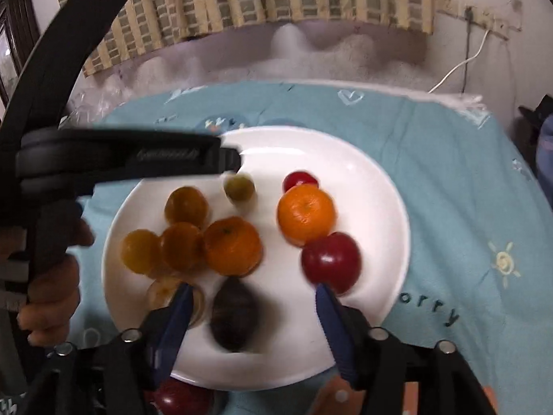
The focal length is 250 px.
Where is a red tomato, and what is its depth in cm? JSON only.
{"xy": [331, 259], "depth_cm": 14.3}
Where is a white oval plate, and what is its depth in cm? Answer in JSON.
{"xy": [291, 350], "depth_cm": 13.9}
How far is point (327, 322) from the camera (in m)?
0.097
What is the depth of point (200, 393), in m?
0.119
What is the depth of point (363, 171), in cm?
20.4
